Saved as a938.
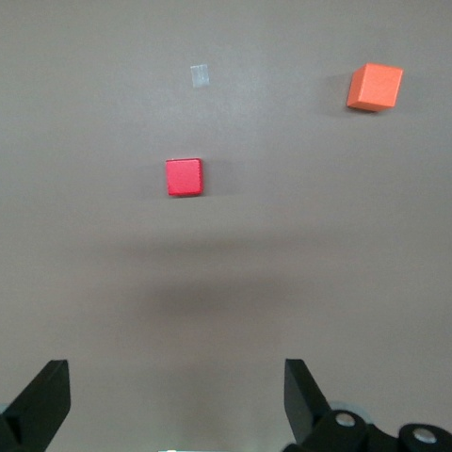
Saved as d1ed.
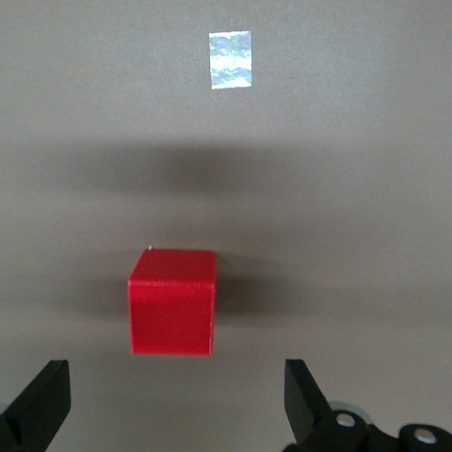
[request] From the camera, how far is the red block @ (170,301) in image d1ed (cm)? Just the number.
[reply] 20.2
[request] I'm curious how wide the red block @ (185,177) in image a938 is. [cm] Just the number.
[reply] 5.3
